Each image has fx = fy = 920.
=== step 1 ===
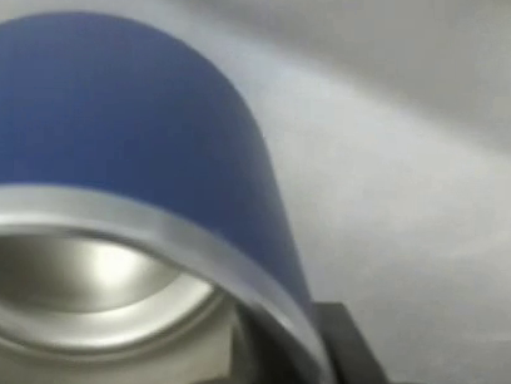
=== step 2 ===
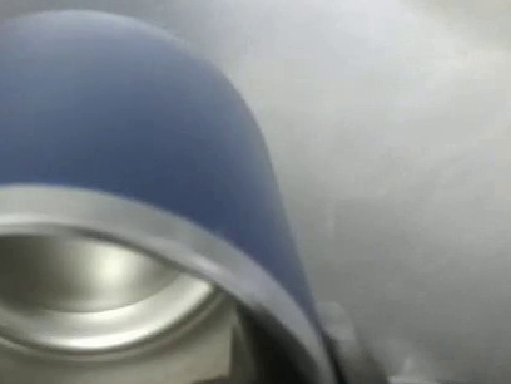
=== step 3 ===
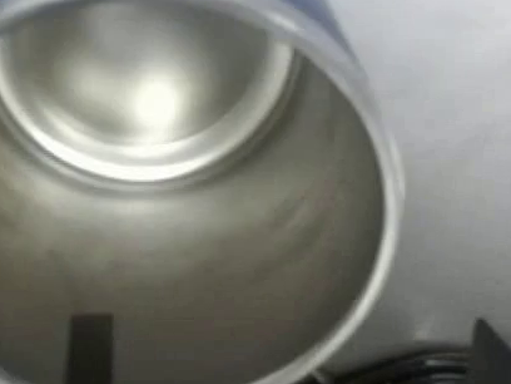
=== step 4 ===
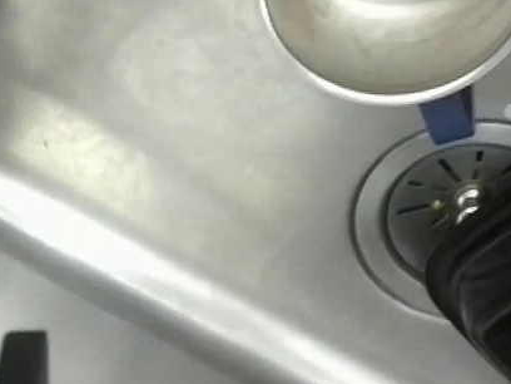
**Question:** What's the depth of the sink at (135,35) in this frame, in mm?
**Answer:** 439 mm

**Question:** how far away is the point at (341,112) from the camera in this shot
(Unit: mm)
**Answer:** 443 mm

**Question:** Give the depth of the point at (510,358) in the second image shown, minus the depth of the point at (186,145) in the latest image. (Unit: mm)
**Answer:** -164 mm

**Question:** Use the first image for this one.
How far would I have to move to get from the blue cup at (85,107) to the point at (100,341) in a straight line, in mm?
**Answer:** 86 mm

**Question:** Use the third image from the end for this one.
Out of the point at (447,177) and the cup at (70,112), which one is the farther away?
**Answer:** The point at (447,177)

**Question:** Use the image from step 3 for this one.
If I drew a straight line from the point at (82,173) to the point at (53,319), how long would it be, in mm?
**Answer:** 63 mm

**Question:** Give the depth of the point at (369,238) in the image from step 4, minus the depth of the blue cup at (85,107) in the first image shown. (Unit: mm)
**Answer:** 333 mm

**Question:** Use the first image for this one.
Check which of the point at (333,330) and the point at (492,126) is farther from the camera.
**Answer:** The point at (492,126)

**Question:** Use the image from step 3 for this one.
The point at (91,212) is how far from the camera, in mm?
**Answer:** 235 mm

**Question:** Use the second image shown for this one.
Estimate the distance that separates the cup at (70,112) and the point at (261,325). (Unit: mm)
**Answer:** 45 mm

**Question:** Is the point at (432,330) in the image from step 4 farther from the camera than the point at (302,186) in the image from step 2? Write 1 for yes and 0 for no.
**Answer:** 1

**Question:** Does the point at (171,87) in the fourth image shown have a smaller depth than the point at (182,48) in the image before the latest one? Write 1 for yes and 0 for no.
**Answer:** 0

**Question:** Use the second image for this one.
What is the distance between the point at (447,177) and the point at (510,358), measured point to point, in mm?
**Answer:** 71 mm

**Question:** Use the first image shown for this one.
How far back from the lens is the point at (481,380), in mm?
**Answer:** 285 mm

